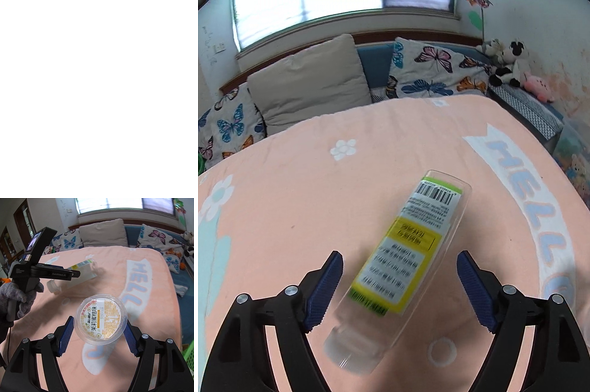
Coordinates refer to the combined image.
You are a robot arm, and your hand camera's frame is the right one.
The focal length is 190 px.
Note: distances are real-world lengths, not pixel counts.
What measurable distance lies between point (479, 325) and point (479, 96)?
0.435 m

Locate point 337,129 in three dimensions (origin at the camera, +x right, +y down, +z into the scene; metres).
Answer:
(-0.094, -0.111, 0.287)

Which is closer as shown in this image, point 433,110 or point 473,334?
point 473,334

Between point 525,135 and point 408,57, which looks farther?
point 408,57

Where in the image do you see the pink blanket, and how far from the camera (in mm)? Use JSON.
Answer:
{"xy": [308, 196], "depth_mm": 208}

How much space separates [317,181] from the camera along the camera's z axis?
222 millimetres

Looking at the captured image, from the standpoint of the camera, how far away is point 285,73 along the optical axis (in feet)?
2.091

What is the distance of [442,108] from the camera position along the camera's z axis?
1.056ft

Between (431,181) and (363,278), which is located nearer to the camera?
(363,278)

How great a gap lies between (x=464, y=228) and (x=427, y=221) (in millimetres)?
73

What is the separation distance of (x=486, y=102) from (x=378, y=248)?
39.5 cm

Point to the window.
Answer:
[341,4]

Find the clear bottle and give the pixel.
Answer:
(399, 262)

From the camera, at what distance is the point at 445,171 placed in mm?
222

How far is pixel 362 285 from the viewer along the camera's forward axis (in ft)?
0.324

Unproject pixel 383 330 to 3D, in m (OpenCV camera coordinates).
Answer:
(-0.006, 0.075, 0.084)

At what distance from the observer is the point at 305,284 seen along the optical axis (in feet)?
0.255

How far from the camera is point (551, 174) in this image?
0.714ft

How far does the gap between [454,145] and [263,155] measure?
0.321 meters

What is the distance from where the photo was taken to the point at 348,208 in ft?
0.642
